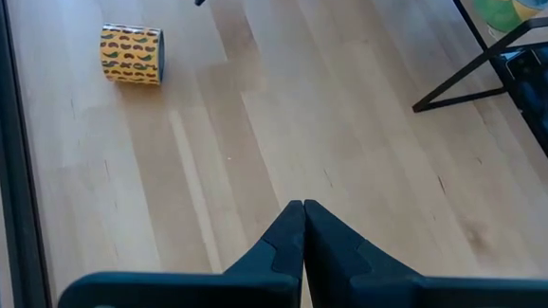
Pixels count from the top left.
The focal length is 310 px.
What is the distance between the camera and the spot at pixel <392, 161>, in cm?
43 centimetres.

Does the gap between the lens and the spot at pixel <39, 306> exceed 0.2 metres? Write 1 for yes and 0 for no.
1

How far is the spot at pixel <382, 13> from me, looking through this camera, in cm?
53 centimetres.

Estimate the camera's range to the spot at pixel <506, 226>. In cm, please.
44 centimetres.

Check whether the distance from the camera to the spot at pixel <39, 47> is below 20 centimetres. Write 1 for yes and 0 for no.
0

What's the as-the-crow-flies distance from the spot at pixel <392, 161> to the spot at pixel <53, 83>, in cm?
44 centimetres.

